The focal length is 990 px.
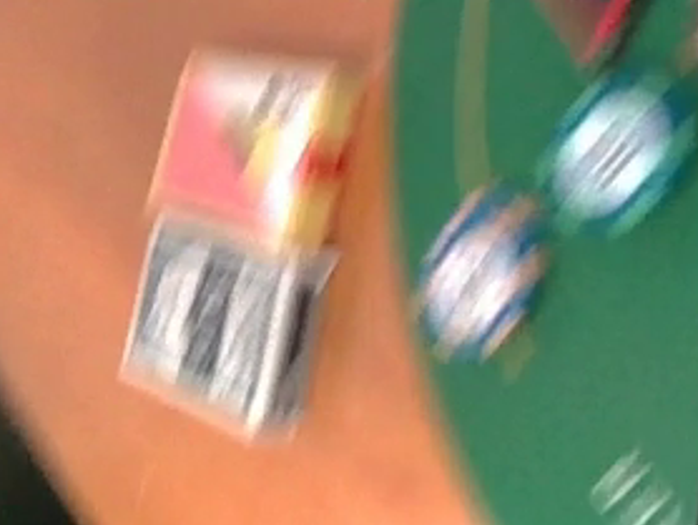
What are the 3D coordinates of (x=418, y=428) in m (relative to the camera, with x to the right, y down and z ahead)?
(0.022, 0.054, 0.337)

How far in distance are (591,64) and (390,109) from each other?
8.0 cm

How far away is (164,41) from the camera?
1.510 ft

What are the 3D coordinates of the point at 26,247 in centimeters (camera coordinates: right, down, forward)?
(-17.5, -0.8, 52.4)

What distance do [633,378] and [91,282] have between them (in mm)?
282

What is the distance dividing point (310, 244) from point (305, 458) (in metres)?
0.08

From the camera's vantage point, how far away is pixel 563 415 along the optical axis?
29.9 centimetres

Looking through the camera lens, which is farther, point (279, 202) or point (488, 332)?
point (279, 202)

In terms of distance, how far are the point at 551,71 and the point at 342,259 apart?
105 mm

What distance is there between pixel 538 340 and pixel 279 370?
0.10 m

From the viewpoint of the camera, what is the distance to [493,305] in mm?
307

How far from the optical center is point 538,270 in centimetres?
30.5

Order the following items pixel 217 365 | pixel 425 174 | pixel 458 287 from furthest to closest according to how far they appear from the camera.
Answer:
pixel 217 365
pixel 425 174
pixel 458 287

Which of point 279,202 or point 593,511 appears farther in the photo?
point 279,202

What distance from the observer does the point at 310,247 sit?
36.4 centimetres

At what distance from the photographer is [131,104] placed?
0.47 meters

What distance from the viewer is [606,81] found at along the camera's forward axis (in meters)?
0.28

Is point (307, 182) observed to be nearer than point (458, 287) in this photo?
No

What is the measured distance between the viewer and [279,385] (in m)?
0.36

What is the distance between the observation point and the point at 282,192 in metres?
0.36

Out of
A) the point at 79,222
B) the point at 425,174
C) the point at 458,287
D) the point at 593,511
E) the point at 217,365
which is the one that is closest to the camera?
the point at 593,511

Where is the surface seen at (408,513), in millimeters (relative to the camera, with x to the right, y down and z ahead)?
(19, 81, 337)

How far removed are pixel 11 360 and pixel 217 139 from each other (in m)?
0.21
